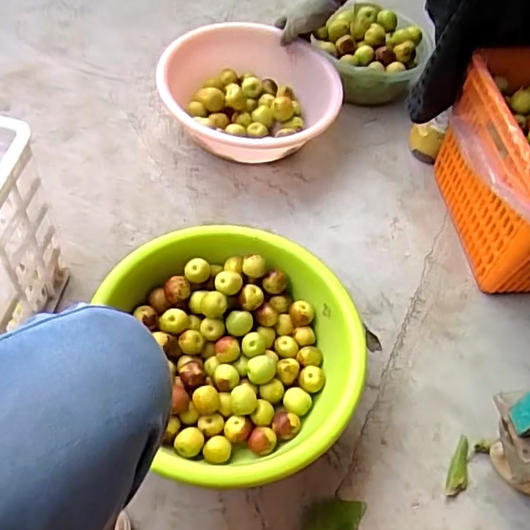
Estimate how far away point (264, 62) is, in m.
1.058
